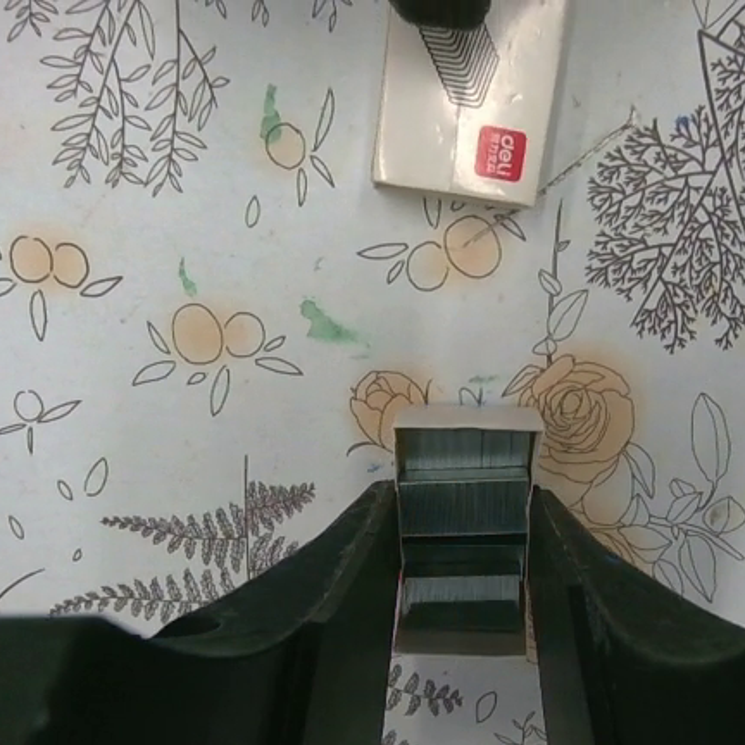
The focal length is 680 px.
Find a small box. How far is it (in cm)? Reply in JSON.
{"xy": [468, 95], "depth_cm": 11.6}
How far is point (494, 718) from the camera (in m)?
0.17
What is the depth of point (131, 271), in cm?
14.0
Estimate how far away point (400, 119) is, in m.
0.12
